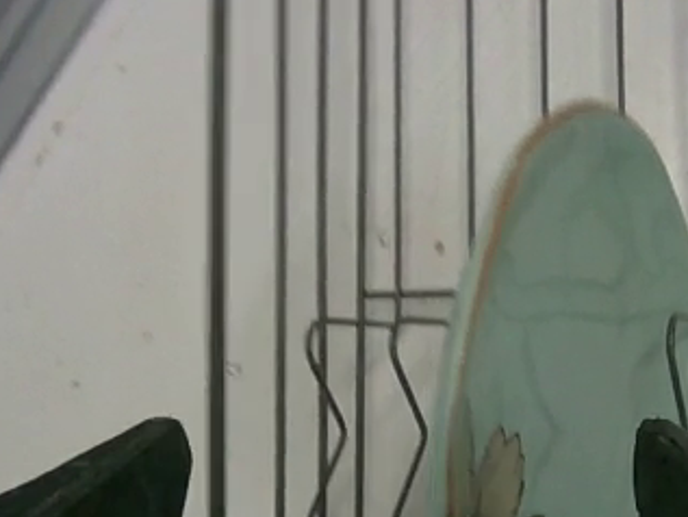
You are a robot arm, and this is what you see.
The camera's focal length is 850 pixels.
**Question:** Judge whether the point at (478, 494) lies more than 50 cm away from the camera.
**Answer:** Nope.

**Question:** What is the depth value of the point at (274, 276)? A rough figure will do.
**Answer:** Approx. 38 cm.

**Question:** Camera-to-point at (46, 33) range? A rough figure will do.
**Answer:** Approx. 45 cm.

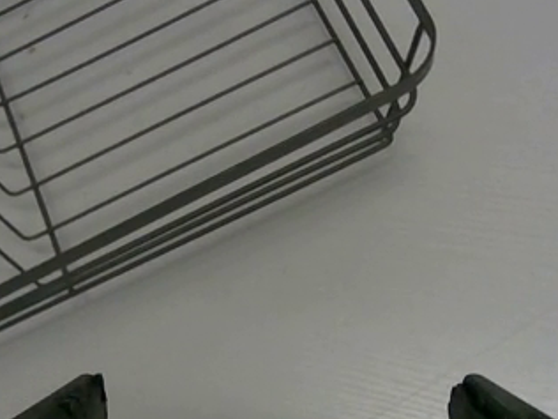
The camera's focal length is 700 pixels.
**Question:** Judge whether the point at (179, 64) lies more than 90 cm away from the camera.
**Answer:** Nope.

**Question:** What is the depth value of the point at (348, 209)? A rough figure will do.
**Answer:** Approx. 38 cm.

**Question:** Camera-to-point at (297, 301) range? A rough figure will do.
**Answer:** Approx. 37 cm.

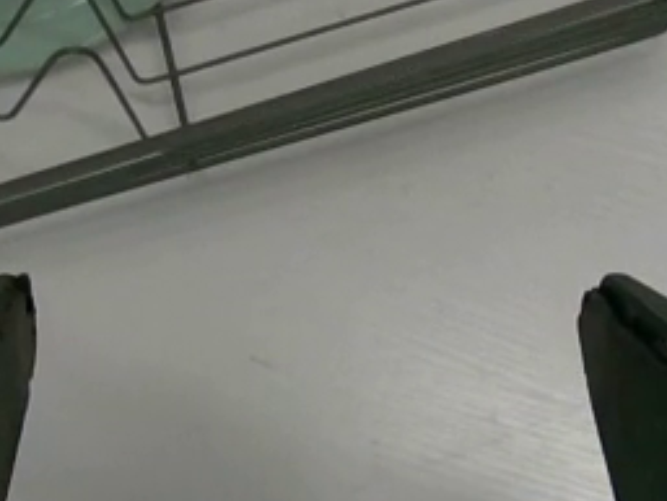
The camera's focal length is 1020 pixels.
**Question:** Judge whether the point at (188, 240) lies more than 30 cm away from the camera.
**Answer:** Yep.

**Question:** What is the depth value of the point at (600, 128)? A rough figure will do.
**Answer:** Approx. 40 cm.

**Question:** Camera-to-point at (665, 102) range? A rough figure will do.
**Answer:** Approx. 40 cm.

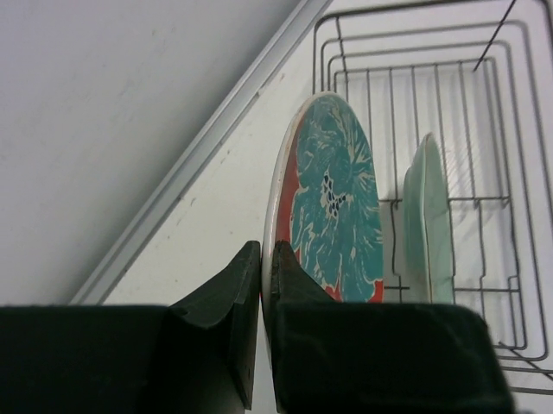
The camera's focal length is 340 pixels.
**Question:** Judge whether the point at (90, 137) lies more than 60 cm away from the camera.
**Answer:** Nope.

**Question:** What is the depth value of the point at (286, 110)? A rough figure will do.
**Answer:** Approx. 50 cm.

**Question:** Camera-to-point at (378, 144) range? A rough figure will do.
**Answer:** Approx. 46 cm.

